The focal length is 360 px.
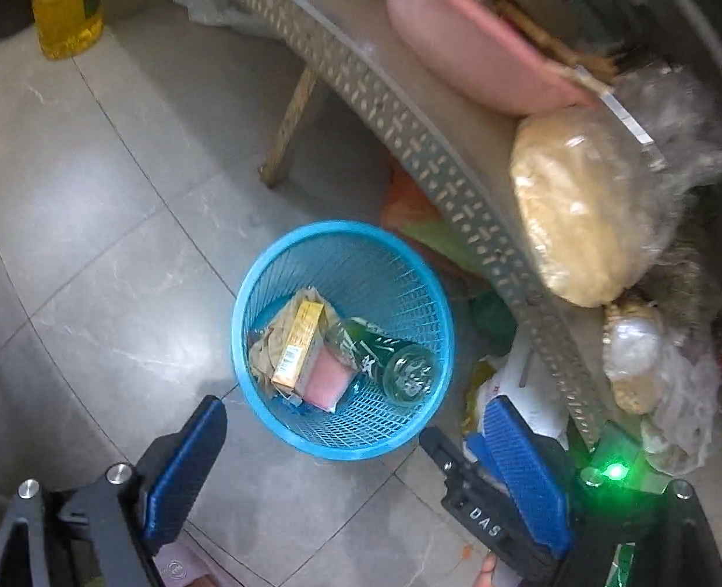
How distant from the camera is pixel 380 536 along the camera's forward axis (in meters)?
0.55

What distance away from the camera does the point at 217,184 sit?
0.55 meters

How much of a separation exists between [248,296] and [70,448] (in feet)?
1.33

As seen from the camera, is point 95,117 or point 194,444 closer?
point 194,444

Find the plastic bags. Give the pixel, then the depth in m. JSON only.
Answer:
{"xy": [584, 207], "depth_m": 0.256}

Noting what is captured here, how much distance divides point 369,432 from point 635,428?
343mm

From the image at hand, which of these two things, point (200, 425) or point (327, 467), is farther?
point (327, 467)

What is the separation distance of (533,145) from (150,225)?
0.54 meters

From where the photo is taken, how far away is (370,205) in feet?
2.20

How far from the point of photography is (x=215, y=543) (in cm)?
43.5

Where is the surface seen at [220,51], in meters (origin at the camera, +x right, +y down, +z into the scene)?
(-0.296, -0.527, 0.600)

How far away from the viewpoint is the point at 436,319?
16.78 inches

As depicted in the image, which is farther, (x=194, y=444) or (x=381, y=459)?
(x=381, y=459)

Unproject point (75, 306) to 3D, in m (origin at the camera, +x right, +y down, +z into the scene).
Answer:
(-0.436, 0.015, 0.419)

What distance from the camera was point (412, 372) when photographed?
1.408 feet

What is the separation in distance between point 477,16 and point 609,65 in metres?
0.12

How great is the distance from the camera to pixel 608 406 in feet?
1.02

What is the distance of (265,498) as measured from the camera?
0.49m
